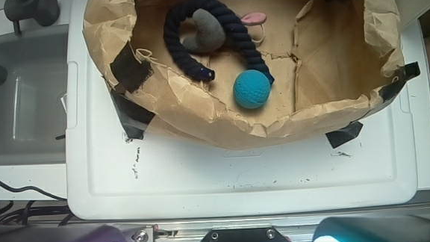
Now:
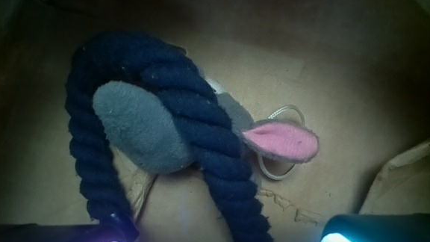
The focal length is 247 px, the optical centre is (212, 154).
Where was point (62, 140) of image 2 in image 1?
[162, 61]
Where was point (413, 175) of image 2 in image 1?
[311, 23]
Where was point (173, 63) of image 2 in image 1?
[211, 1]
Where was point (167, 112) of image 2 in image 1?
[214, 16]
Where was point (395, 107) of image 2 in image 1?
[295, 2]
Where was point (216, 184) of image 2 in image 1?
[237, 35]
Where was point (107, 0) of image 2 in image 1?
out of view
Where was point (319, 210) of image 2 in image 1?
[279, 51]
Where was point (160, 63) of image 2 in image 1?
[207, 2]
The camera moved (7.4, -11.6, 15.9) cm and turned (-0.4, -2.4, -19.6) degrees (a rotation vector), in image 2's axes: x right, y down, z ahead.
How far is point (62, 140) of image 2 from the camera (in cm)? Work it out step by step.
In image 1: (162, 61)
Lens distortion: small
With the camera's turn undone = (162, 61) rotated by (0.4, 2.4, 19.6) degrees = (207, 50)
Disparity in x = 207 − 62 = 145 px
Pixels from centre = 207 − 212 = -5 px
Depth = (focal length × move right − pixels from centre × move ahead) / disparity = (247 × 7.4 − (-5) × 15.9) / 145 = (1827.8 − (-79.5)) / 145 = 1907.3 / 145 = 13.2 cm
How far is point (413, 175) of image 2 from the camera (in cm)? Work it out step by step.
In image 1: (311, 23)
Lens distortion: too large to triangulate
Depth by eye ≈ 11.3 cm
